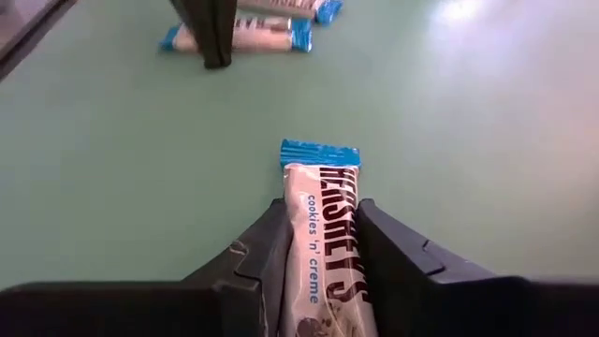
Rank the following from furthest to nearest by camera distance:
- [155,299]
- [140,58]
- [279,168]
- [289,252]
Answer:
1. [140,58]
2. [279,168]
3. [289,252]
4. [155,299]

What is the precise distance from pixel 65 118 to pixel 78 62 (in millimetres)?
46

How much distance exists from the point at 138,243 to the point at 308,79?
0.346 ft

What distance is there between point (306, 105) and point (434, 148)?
58 millimetres

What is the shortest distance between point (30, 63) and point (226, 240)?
6.18 inches

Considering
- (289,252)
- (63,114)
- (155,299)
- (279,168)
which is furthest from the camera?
(63,114)

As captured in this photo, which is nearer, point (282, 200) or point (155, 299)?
point (155, 299)

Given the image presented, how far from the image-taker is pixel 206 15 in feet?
0.49

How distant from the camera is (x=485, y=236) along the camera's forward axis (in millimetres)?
100

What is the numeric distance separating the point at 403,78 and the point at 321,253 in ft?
0.35

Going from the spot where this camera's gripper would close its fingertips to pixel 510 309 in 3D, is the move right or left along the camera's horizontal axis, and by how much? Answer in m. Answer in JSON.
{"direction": "right", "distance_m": 0.017}

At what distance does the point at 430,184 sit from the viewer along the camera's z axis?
0.369ft

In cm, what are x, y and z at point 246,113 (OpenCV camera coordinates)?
(-2.3, -2.4, 13.6)

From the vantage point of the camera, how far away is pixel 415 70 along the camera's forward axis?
160mm

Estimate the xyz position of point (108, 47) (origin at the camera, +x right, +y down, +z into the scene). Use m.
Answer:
(-0.108, -0.067, 0.170)

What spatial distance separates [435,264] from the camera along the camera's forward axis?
64 millimetres

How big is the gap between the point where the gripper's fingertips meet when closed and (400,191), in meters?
0.03

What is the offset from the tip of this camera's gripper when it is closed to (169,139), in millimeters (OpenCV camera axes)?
(-60, -29, 6)

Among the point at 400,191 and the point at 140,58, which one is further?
the point at 140,58

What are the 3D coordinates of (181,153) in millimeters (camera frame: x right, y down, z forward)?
(-43, -5, 111)

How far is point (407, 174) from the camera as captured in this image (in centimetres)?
11.6

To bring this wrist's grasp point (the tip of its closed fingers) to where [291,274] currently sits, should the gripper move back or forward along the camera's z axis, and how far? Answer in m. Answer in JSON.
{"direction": "back", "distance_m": 0.026}

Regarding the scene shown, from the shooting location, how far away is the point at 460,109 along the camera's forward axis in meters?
0.14

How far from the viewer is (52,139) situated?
0.406 ft

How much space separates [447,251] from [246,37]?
0.15 meters

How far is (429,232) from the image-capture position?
10.0cm

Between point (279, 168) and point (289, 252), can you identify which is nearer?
point (289, 252)
